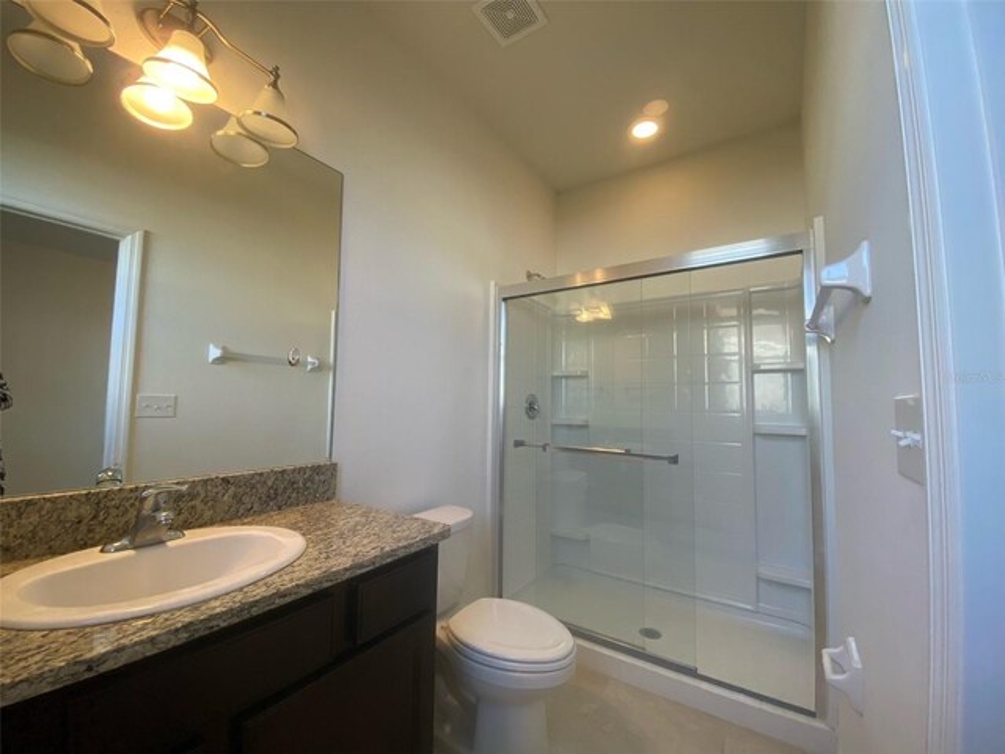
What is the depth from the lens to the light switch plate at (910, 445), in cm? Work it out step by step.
Edge pixels: (905, 395), (912, 482)
Physical span across the view ≈ 11.8 cm
Span in the image = √((912 - 905)² + (482 - 395)²) = 87 px
Focal length ≈ 380 px
Depth = focal length × physical span / span in the image = 380 × 11.8 / 87 = 51.5 cm
